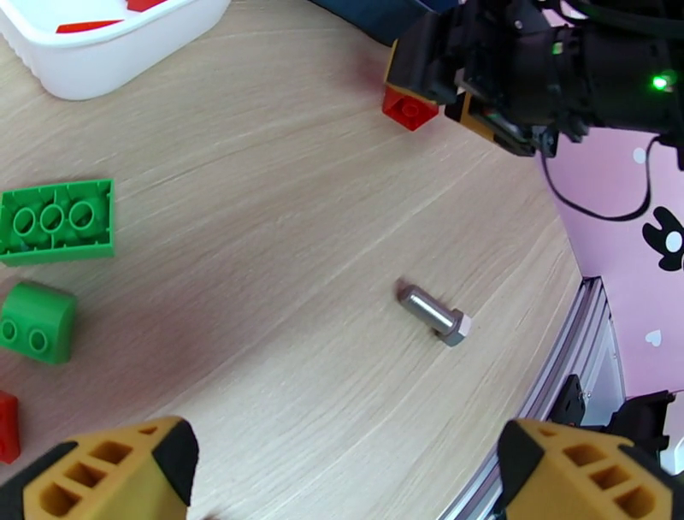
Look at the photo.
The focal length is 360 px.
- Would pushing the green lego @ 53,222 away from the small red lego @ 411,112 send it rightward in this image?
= no
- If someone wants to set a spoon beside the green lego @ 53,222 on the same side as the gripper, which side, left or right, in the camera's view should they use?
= right
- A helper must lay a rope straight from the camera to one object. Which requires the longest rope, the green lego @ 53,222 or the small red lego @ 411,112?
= the small red lego
